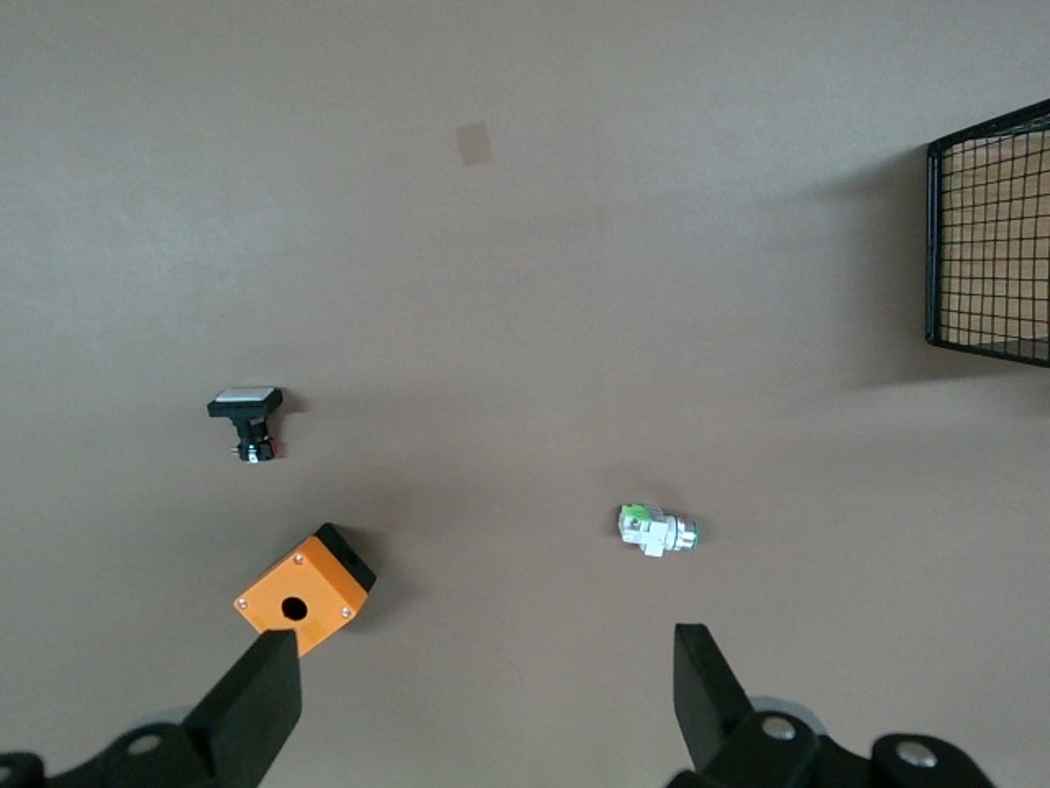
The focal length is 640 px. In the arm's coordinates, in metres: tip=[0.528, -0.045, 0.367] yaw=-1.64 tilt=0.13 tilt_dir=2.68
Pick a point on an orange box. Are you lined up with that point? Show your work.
Orange box: at (304, 591)
Where the gripper would land: (540, 380)
Offset right in the picture ~ -0.192 m
Offset up in the picture ~ -0.158 m
Picture right, in the arm's axes = (cos(yaw), sin(yaw)) = (cos(-1.64), sin(-1.64)) = (-0.069, -0.998)
Picture up, in the arm's axes = (-sin(yaw), cos(yaw)) = (0.998, -0.069)
Move = offset right * picture right + offset up * picture up = -0.192 * (-0.069, -0.998) + (-0.158) * (0.998, -0.069) = (-0.144, 0.203) m
Target = tip + move = (0.528, -0.045) + (-0.144, 0.203) = (0.384, 0.158) m
Length of the move = sqrt((-0.144)**2 + 0.203**2) = 0.249 m
Lined up (within 0.02 m)? 0.249 >= 0.02, so no
